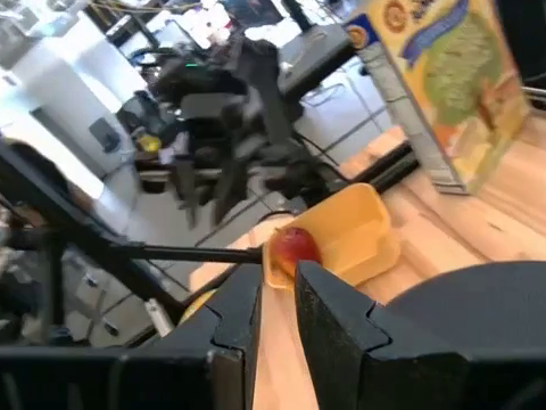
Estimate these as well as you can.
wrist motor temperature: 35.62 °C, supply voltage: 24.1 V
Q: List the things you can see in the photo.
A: A yellow container with a red fruit in it, a colorful food box, a wooden table, black gripper fingers, black robotic equipment and a grey tiled floor.
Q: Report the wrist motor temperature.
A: 35.62 °C
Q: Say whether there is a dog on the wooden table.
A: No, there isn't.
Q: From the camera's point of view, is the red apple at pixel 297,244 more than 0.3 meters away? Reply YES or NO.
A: YES
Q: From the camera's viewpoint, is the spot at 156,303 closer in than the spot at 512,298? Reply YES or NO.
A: NO
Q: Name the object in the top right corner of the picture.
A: It is a colorful, mostly yellow food box.
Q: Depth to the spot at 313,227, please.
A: 0.643 meters
